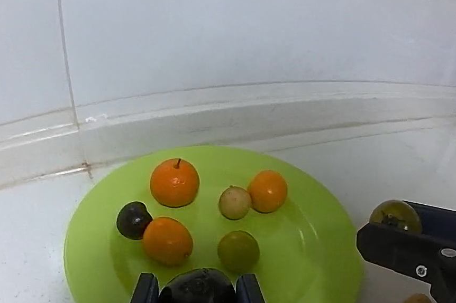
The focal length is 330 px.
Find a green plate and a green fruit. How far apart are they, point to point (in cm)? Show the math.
Green plate: at (307, 272), depth ≈ 22.0 cm
Green fruit: at (237, 248), depth ≈ 21.4 cm
Gap across the image ≈ 5.6 cm
Depth gap = 22.0 - 21.4 = 0.6 cm
Distance = √(gap across the image² + depth gap²) = √(5.6² + 0.6²) = 5.6 cm
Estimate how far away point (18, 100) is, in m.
0.262
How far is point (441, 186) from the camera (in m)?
0.321
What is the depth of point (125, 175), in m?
0.279
